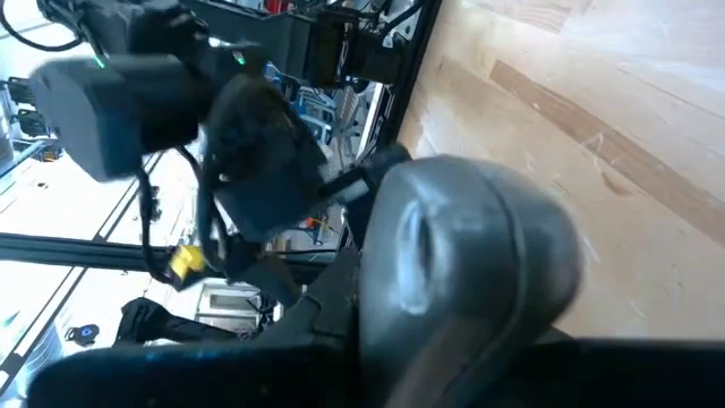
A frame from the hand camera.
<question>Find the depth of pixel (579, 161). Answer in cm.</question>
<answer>About 19.1 cm</answer>
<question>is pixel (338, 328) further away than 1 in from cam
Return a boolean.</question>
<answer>True</answer>
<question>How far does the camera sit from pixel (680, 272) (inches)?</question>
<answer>About 5.4 in</answer>
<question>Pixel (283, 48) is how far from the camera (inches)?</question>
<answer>About 15.9 in</answer>
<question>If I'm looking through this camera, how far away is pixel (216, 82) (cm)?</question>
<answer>About 22.5 cm</answer>
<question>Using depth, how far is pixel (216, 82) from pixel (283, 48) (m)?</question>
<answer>About 0.204 m</answer>
